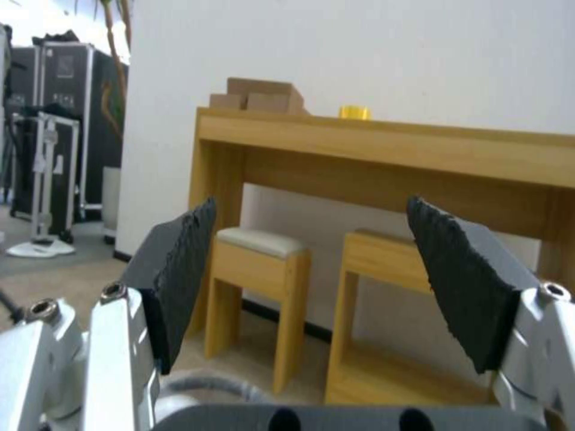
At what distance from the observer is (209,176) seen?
1.39 metres

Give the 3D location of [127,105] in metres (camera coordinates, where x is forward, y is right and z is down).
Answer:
(2.283, -1.260, -0.650)

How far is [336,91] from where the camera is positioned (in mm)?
1560

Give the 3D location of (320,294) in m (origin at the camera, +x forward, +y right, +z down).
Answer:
(1.556, 0.172, 0.315)

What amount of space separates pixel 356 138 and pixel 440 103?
0.58m

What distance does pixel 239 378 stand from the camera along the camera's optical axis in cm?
113.2

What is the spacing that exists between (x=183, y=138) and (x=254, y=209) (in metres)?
0.71

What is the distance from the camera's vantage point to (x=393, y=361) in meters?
1.14

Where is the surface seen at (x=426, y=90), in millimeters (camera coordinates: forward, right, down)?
(1366, 648, -443)

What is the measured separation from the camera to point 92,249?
2.47m

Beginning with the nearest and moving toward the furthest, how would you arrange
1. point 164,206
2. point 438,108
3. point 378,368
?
point 378,368
point 438,108
point 164,206

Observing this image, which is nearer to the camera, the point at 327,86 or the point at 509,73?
the point at 509,73

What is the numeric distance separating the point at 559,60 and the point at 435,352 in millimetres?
1020

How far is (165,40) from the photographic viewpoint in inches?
83.65

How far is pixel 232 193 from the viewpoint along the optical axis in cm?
157.3

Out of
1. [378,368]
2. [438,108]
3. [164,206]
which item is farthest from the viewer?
[164,206]

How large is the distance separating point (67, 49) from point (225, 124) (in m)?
3.29

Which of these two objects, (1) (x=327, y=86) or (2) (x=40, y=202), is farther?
(2) (x=40, y=202)

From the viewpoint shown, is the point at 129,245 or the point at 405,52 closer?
the point at 405,52

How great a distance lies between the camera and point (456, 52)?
130.9 cm

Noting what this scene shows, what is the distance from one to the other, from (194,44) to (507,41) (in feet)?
5.84

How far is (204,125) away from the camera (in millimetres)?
1305

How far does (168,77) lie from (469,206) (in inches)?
78.18
